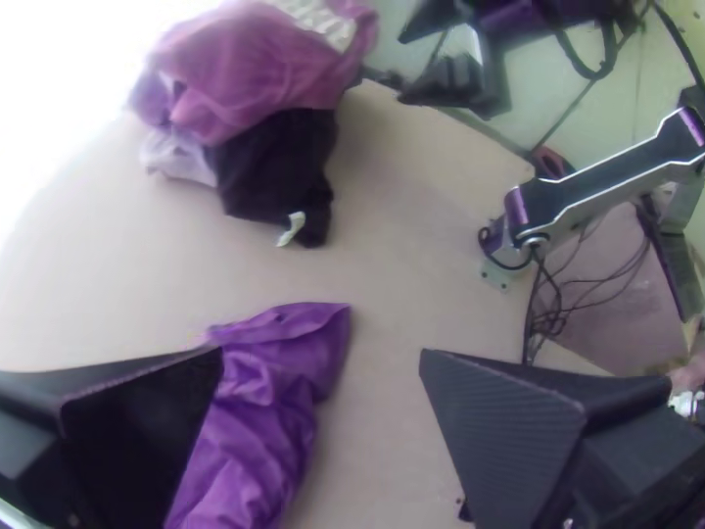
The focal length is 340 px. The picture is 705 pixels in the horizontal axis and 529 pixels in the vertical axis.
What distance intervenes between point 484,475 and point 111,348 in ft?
1.235

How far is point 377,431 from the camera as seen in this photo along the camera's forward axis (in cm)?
33.9

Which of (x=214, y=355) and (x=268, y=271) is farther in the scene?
(x=268, y=271)

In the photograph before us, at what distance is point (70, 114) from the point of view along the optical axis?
39.5cm

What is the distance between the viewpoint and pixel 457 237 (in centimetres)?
47.4

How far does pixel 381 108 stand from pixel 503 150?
260 millimetres

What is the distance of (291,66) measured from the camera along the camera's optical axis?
0.313 meters

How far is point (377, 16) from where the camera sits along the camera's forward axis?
41.6cm

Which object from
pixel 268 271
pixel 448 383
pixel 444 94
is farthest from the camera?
pixel 268 271

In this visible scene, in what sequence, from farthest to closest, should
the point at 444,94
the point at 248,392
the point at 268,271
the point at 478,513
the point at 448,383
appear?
the point at 268,271
the point at 248,392
the point at 444,94
the point at 448,383
the point at 478,513

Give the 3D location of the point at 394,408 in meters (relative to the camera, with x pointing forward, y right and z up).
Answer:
(0.354, 0.049, -0.161)

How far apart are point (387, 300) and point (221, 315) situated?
194 millimetres

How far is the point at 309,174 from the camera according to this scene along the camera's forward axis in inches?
15.30

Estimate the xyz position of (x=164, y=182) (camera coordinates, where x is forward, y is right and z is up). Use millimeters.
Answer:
(391, -247, 111)

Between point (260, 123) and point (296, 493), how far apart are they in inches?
15.11

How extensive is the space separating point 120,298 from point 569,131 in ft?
6.501

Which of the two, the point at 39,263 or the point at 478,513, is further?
the point at 39,263

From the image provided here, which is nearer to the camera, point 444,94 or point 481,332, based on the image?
point 444,94

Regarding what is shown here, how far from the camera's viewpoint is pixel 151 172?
0.370m

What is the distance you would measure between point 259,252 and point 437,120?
41.4 centimetres

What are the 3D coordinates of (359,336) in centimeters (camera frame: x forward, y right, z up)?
(37.9, 0.9, -8.2)

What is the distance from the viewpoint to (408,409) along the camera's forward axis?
35.8 cm

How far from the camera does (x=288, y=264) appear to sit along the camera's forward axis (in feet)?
1.284
